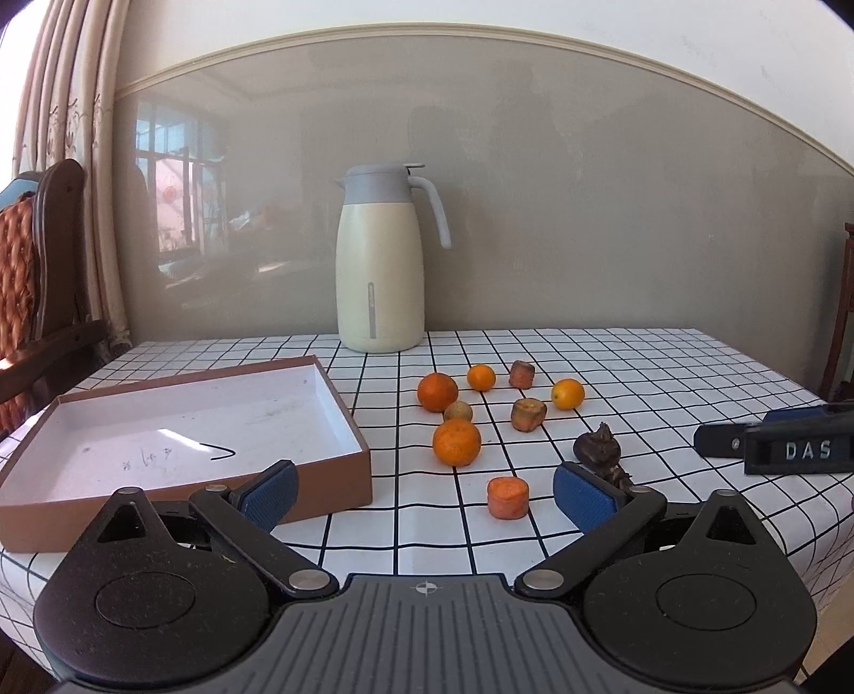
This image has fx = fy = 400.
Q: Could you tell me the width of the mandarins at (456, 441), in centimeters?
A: 3.9 cm
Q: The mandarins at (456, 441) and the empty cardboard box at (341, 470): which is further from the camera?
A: the mandarins
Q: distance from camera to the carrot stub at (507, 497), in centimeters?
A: 25.2 cm
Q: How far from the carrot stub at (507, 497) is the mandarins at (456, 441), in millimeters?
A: 72 mm
